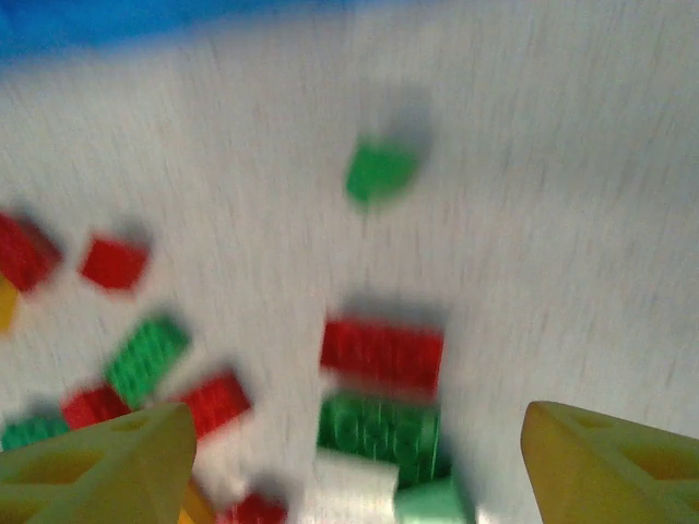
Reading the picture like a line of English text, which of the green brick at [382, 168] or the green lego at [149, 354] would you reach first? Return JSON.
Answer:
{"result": "the green lego"}
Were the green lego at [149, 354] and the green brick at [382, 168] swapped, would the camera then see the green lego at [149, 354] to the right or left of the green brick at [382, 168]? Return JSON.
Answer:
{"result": "right"}
